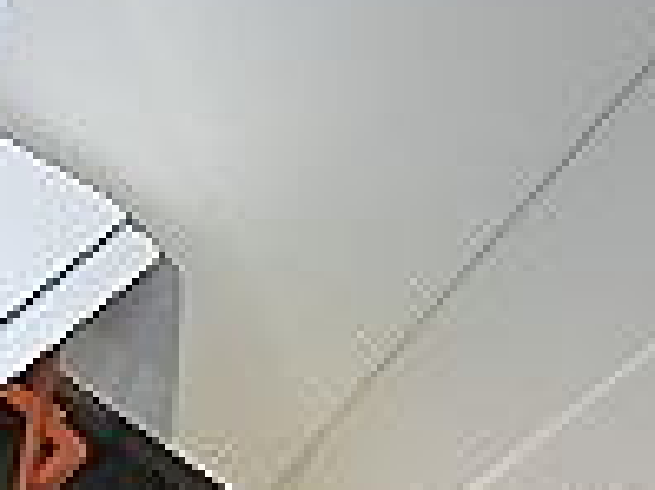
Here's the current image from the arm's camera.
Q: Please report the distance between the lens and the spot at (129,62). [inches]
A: 35.0 inches
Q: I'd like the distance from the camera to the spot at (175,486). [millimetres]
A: 1274 millimetres
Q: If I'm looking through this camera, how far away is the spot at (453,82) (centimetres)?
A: 80.1 centimetres
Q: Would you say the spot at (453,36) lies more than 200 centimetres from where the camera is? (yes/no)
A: no
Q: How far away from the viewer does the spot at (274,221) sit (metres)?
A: 0.938 metres
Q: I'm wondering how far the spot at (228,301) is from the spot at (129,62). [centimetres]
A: 41.6 centimetres
